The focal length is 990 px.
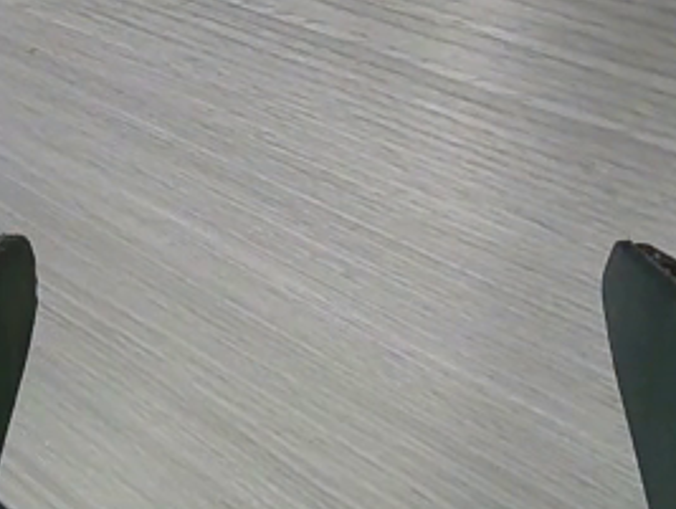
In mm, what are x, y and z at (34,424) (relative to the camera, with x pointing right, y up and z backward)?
(-134, -74, -448)

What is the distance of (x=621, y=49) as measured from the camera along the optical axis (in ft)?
0.76

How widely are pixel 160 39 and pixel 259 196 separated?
6.3cm

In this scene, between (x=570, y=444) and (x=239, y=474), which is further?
(x=239, y=474)

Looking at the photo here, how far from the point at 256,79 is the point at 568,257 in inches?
4.34

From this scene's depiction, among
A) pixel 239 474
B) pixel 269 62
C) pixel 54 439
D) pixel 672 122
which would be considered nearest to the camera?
pixel 672 122

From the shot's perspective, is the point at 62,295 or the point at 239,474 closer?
the point at 239,474

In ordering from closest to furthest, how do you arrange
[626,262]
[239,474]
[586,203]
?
[626,262]
[586,203]
[239,474]

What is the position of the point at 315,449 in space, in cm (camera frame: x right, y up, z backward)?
(-0.8, -6.4, -34.0)

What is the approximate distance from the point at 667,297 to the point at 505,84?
5.41 inches

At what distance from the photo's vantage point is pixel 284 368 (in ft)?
1.10

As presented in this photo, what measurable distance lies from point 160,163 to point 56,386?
134 mm

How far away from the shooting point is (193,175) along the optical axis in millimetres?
334

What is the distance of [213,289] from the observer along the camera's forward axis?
0.35 metres

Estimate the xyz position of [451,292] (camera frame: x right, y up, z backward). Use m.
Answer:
(0.032, -0.010, -0.284)

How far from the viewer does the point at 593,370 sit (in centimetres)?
26.5

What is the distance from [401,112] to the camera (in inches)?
10.81

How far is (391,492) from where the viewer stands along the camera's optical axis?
0.33m

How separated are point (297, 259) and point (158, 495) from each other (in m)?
0.14

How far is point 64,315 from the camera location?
407 millimetres

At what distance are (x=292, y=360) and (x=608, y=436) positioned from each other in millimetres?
109

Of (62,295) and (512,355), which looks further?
(62,295)

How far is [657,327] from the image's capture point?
0.13 m
